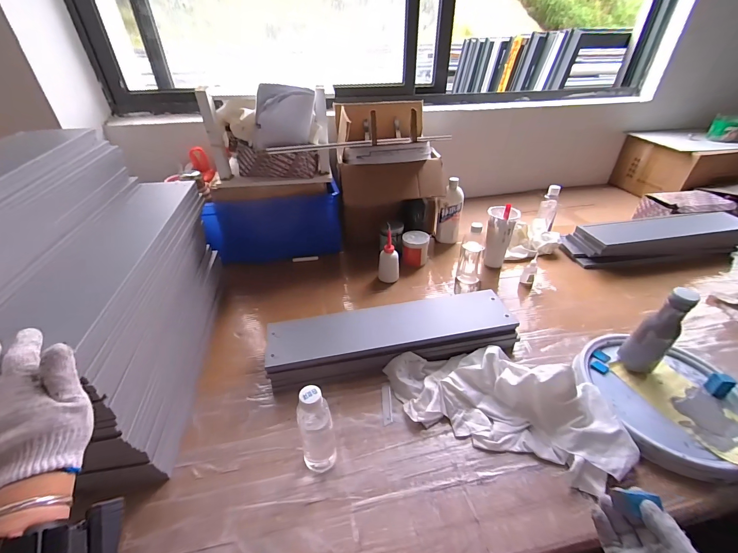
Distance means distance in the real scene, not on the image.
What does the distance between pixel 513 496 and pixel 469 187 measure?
1.77 meters

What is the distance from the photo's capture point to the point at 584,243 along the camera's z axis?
3.810ft

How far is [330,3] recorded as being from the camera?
115.6 cm

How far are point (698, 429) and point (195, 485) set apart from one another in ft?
2.99

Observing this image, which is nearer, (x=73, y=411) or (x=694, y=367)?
(x=73, y=411)

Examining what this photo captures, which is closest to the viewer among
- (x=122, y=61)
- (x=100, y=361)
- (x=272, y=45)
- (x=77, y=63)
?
(x=100, y=361)

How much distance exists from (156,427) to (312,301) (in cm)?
50.5

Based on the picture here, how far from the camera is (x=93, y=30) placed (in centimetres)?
104.8

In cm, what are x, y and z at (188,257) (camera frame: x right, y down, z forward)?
(-40.5, -4.3, 73.7)

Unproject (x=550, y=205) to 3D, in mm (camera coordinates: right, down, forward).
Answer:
(668, -261, 1206)

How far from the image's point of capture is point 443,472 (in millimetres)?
570

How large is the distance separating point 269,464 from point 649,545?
1.774 ft

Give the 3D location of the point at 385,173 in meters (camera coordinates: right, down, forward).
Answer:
(0.056, -0.357, 1.137)

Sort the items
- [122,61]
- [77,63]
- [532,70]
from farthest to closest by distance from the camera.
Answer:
1. [532,70]
2. [122,61]
3. [77,63]

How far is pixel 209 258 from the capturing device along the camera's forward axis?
2.924 feet

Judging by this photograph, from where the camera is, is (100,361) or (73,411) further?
(100,361)

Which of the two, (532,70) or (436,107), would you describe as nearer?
(436,107)

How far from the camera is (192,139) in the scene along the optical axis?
1.21 meters

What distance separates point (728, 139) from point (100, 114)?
2.63 m

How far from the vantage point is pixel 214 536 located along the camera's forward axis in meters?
0.49

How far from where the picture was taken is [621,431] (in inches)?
22.92

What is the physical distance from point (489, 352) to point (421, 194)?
58.5 centimetres

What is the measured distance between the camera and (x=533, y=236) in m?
1.24
